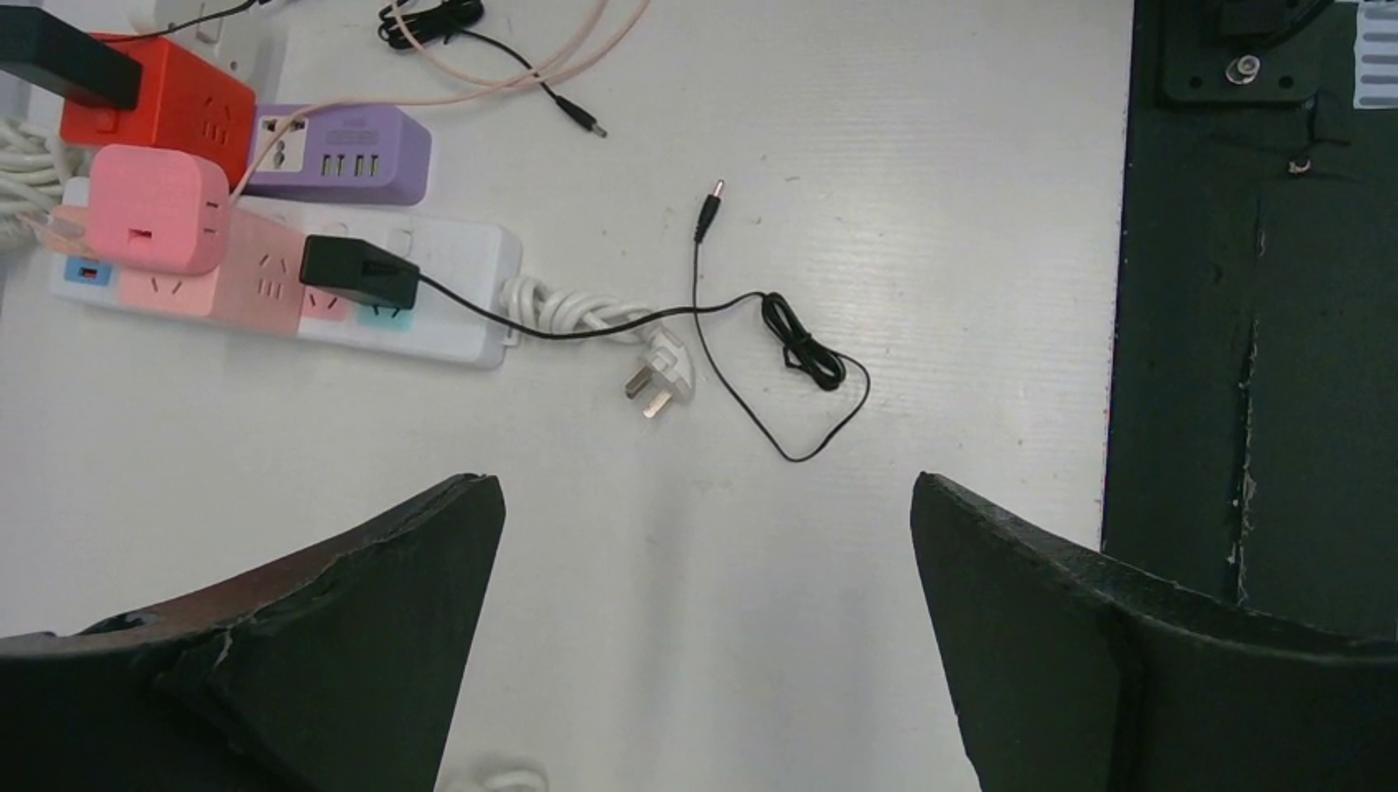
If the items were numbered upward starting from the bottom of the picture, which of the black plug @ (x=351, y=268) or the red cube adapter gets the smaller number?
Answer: the black plug
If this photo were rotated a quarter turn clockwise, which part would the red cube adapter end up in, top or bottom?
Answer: top
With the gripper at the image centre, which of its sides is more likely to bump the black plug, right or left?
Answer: left
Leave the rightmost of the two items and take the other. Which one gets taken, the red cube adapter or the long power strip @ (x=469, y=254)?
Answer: the red cube adapter
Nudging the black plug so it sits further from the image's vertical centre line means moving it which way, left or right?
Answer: left
